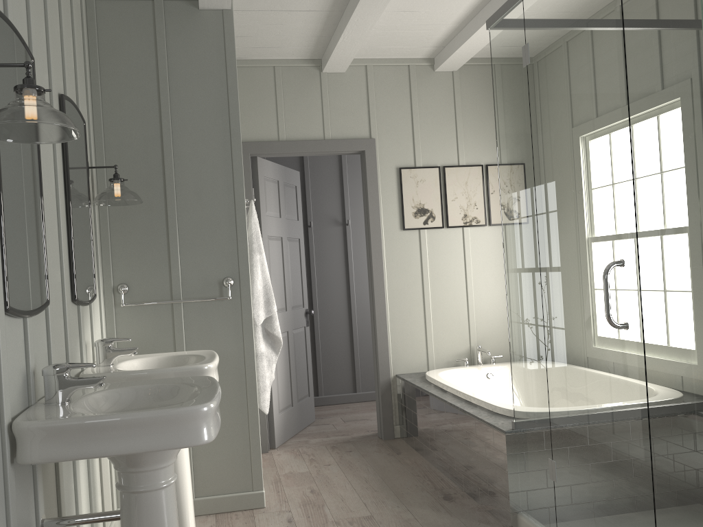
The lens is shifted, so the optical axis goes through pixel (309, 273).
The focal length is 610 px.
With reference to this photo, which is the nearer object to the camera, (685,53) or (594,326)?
(685,53)

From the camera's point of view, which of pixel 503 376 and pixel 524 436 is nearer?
pixel 524 436

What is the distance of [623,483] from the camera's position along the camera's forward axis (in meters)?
2.06

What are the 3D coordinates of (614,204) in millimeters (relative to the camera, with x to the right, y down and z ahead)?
(1013, -229, 2014)

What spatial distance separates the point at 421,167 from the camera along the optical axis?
4474 millimetres

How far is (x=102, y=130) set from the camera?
3146mm

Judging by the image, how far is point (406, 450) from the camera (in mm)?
4120

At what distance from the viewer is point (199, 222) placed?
3230 mm

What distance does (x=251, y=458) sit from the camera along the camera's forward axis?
10.7 ft

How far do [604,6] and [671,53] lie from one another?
0.38 meters

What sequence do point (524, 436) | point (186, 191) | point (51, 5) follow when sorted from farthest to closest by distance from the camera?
point (186, 191) > point (524, 436) > point (51, 5)

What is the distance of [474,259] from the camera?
455 centimetres

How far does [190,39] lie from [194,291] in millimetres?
1346

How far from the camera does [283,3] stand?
346cm

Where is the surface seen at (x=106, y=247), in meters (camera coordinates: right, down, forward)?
(-1.05, -0.13, 3.14)

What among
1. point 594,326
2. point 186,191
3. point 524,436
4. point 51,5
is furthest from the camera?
point 186,191

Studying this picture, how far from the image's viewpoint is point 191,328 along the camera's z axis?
3.22 metres

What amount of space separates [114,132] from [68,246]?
0.97 meters

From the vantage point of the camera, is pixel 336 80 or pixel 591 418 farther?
pixel 336 80

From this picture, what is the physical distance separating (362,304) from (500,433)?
2.98 m

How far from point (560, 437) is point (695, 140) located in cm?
127

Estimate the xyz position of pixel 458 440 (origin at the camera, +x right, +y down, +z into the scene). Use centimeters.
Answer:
(82, 92, 333)

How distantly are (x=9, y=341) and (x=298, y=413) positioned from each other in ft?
10.9
